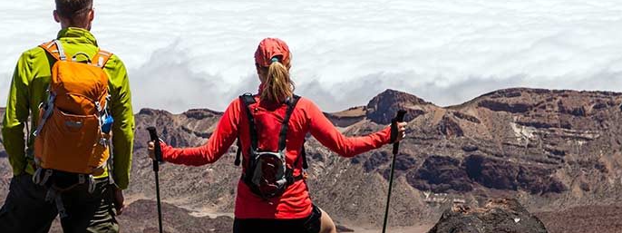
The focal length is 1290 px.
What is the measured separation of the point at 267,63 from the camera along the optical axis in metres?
8.97

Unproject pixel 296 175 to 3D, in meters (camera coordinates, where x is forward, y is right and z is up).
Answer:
(9.09, -0.10, -0.41)

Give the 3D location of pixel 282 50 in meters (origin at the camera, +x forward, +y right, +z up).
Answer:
(9.01, -0.20, 0.46)

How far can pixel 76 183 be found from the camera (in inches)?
349

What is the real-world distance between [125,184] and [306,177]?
4.18 ft

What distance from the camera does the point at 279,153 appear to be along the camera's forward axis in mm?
8878

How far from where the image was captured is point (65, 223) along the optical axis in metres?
9.07

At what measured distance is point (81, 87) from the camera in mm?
8508

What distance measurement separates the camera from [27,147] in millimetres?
8840

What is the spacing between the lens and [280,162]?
8860 millimetres

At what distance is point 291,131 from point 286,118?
0.10m

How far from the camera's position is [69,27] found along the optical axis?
349 inches

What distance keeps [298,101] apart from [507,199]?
6.78 m

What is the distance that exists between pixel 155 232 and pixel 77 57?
69.9 metres

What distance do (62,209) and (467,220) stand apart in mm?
6867

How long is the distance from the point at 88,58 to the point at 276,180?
151 centimetres

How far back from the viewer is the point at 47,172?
28.7 ft

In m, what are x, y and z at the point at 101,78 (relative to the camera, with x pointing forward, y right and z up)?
(8.60, -1.38, 0.25)
